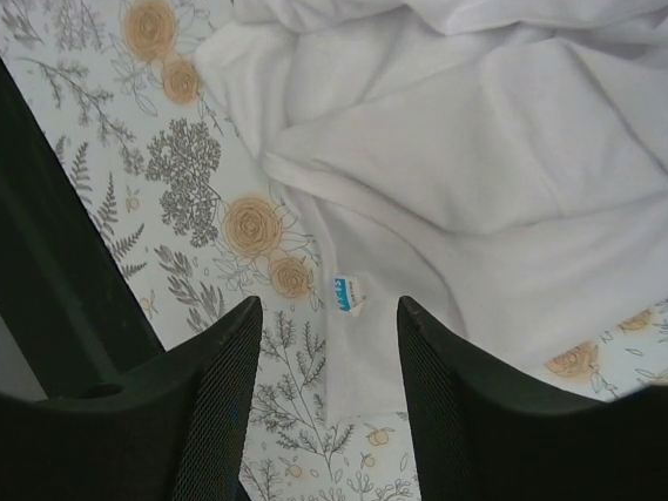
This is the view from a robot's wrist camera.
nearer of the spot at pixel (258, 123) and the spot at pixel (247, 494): the spot at pixel (258, 123)
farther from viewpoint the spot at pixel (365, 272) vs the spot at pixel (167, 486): the spot at pixel (365, 272)
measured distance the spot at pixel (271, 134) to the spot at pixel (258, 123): 11 millimeters
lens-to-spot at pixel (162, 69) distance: 301 millimeters
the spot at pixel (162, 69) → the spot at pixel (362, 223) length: 168 millimeters
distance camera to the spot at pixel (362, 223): 278 millimeters
